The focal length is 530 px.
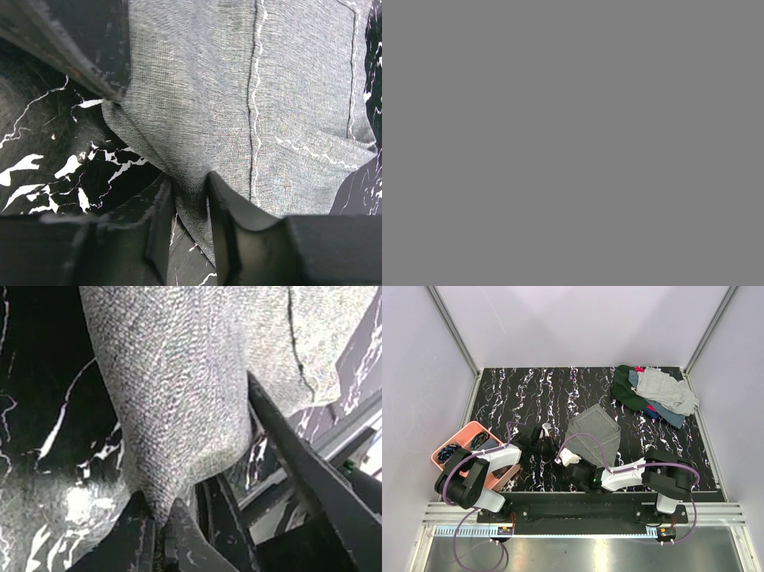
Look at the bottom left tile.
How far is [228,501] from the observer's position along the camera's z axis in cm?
19.0

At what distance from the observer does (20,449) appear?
159 mm

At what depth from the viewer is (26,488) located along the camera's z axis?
0.170m

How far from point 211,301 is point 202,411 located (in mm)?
47

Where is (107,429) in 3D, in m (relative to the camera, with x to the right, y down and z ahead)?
(-0.030, 0.000, 0.191)

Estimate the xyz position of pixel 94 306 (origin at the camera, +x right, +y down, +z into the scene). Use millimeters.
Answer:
(-22, -27, 118)

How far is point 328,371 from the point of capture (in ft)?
1.044

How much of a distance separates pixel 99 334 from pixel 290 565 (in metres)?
0.143

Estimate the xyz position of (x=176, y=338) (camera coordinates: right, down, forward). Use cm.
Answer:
(-0.4, -2.2, 12.9)

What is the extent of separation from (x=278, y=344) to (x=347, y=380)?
200 millimetres

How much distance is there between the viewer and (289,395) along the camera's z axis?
0.941 feet

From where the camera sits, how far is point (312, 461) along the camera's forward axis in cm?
18.9

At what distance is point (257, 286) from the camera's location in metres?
0.211

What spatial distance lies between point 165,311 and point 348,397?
0.363 metres

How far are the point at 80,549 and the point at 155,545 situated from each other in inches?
4.86

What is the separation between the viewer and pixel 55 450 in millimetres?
172

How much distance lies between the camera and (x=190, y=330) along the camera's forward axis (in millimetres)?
134
